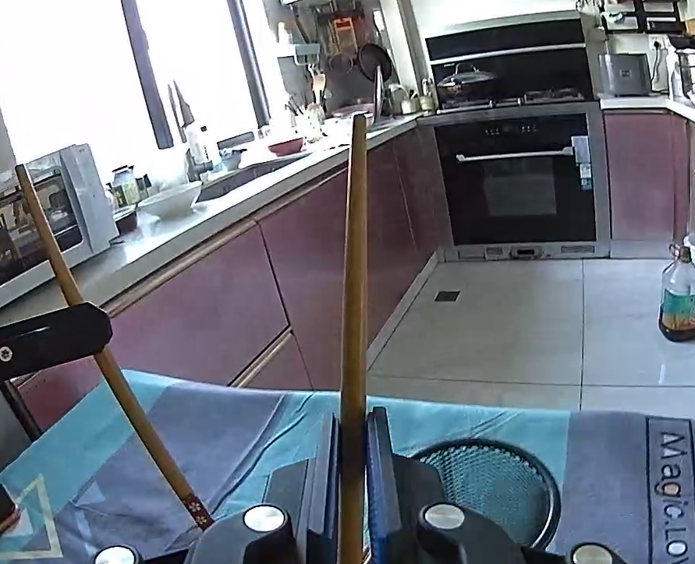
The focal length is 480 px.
<question>Which of the spot at pixel (397, 501) and the spot at pixel (103, 206) is at the greater distance from the camera?</question>
<answer>the spot at pixel (103, 206)</answer>
<question>Find how much deeper the toaster oven @ (19, 230) is than the spot at pixel (110, 450) in this image. Measure in mm. No need to be exact. Say it as you would aloud.</question>
<answer>three hundred twenty-eight millimetres</answer>
<question>From the camera, how far is the spot at pixel (78, 107)? Measure in mm. No need to be exact. Say it as you would aloud.</question>
<answer>one thousand three hundred fifty-five millimetres</answer>
<question>What's the z-distance of the spot at pixel (51, 496) from the camera? Measure in mm. No need to be exact. Say it as you would aloud.</question>
<answer>three hundred seventy-six millimetres</answer>
<question>I'd like to know the distance between the toaster oven @ (19, 230) and the spot at pixel (78, 107). Measure in mm. No need to be exact. Say it as you would aloud.</question>
<answer>eight hundred eighteen millimetres</answer>
<question>In this picture, how far from the camera is the spot at pixel (115, 40)? Measure in mm. No need to be exact. Say it as you would aloud.</question>
<answer>one thousand four hundred sixty-four millimetres</answer>
